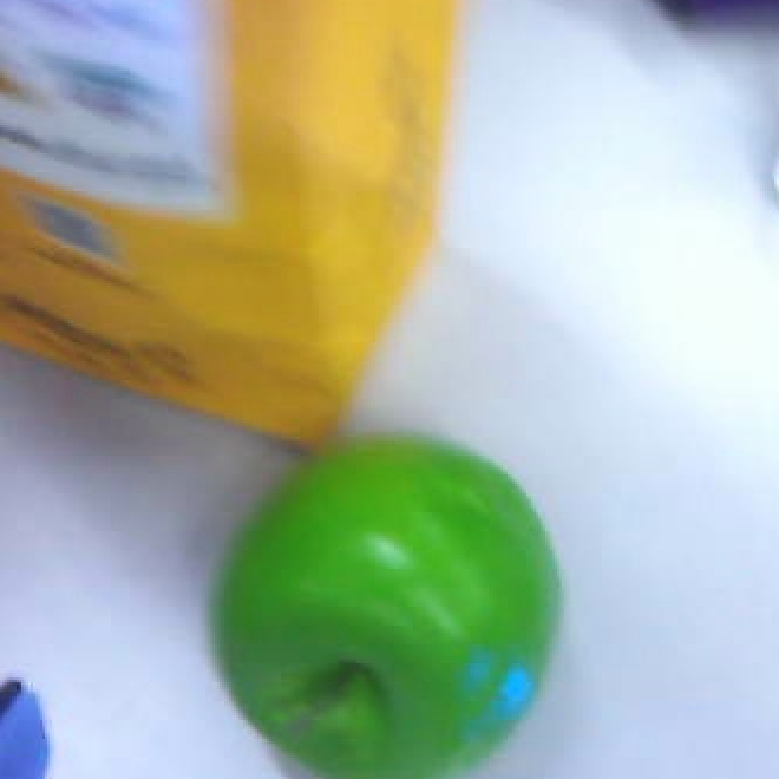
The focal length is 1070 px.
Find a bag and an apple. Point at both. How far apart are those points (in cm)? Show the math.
Bag: pixel (128, 31), depth ≈ 19.3 cm
Apple: pixel (388, 607), depth ≈ 22.6 cm
Difference in the image plane ≈ 12.1 cm
Depth difference = 22.6 - 19.3 = 3.3 cm
Distance = √(difference in the image plane² + depth difference²) = √(12.1² + 3.3²) = 12.5 cm
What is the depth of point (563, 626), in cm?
30.4
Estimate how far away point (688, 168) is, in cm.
42.2
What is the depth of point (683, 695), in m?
0.30
